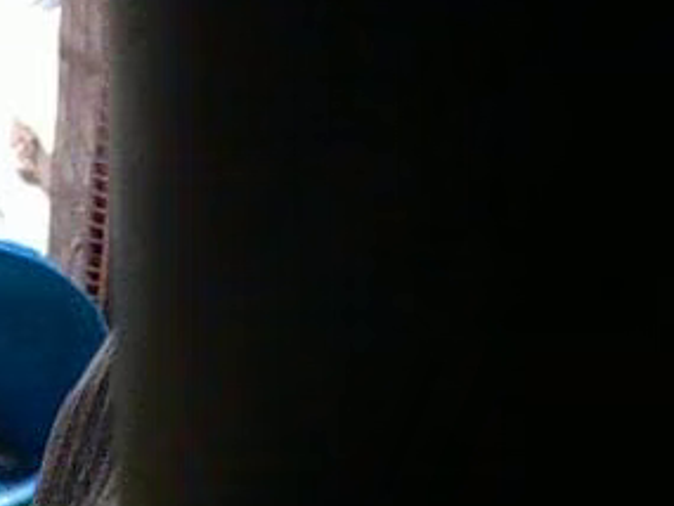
How far is the spot at (225, 346) from where the picture was taken? No need to be exact.
approx. 6 centimeters
Now find how far the spot at (266, 471) is from the spot at (29, 150). No need to be exact.
approx. 124 centimeters
So which is further, the spot at (443, 204) or the spot at (20, 166)?
the spot at (20, 166)
between the spot at (29, 150) and the spot at (157, 412) which is further from camera
the spot at (29, 150)
Where along the depth axis is the spot at (266, 471), counting from the camera? No need to be exact.
approx. 6 centimeters
If I'm looking through this camera, how far away is the spot at (346, 213)? No need to be exact.
approx. 5 centimeters
